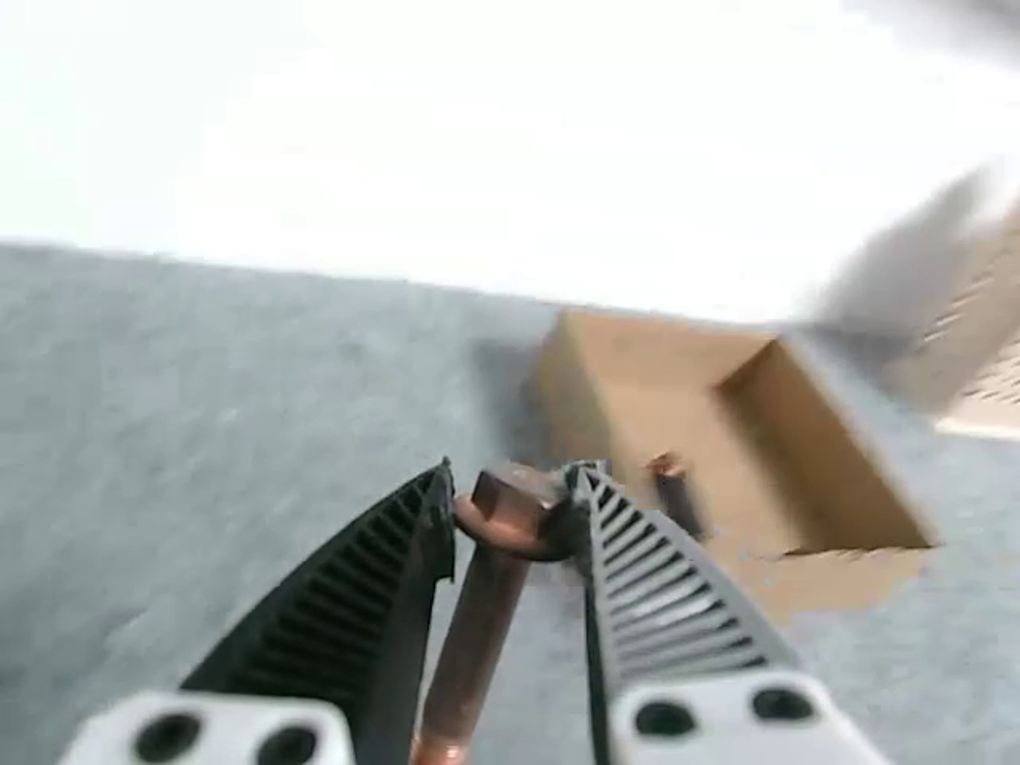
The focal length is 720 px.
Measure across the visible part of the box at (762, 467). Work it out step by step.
True span: about 21.8 cm
Opposite edges: (561, 317), (907, 576)
Span in the image = sqrt((907 - 561)^2 + (576 - 317)^2) = 432 px
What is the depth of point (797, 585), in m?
0.330
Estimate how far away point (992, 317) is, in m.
0.517
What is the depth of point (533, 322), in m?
0.481
